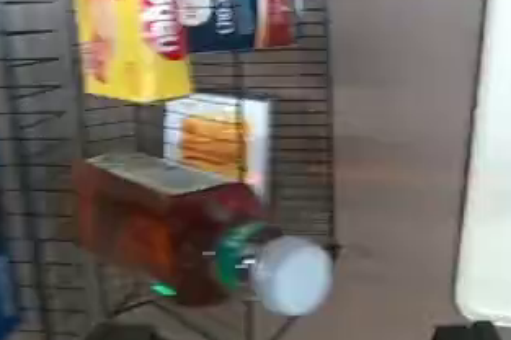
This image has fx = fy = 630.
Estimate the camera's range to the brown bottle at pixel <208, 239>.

14.3 inches

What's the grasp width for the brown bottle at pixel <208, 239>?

3.1 inches

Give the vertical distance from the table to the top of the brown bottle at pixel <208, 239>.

12.9 inches

